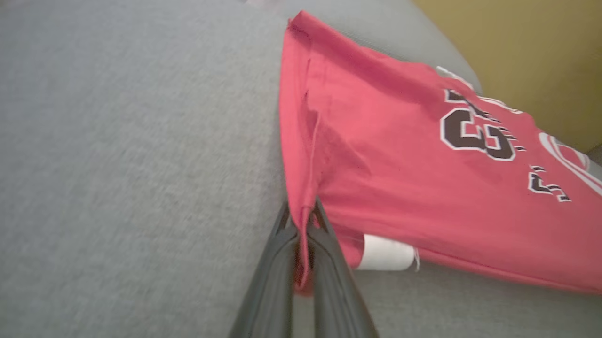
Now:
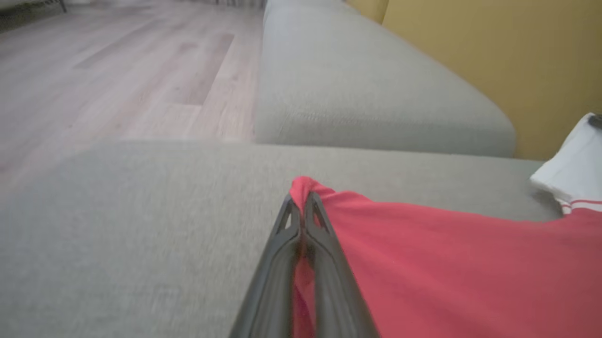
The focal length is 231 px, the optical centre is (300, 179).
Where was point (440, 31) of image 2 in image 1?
[456, 11]
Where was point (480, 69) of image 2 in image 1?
[475, 47]
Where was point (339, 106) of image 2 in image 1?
[343, 23]
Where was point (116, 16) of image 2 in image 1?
out of view
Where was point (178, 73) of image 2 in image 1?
out of view
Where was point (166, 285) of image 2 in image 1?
[204, 22]
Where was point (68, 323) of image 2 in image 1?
[145, 15]
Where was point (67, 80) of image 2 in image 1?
out of view
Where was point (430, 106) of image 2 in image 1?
[417, 49]
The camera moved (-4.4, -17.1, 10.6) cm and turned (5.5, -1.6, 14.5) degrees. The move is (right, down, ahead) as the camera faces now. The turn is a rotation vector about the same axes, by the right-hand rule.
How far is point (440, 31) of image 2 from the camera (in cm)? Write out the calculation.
In image 1: (456, 11)
Lens distortion: too large to triangulate
Depth ≈ 78.2 cm
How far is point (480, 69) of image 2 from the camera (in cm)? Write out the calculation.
In image 1: (475, 47)
Lens distortion: too large to triangulate
Depth ≈ 62.6 cm
